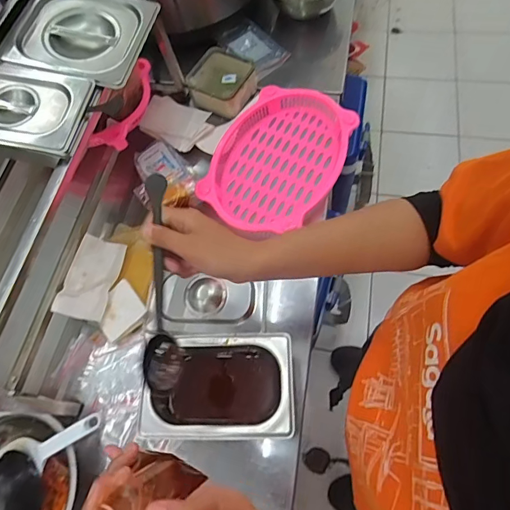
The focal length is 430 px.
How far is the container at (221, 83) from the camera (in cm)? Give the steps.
Opposite edges: (191, 69), (251, 97)
Real span ≈ 12.3 cm
Span in pixels = √((251 − 191)² + (97 − 69)²) = 66 px
Depth = focal length × real span ÷ span in pixels = 430 × 12.3 ÷ 66 = 80.1 cm
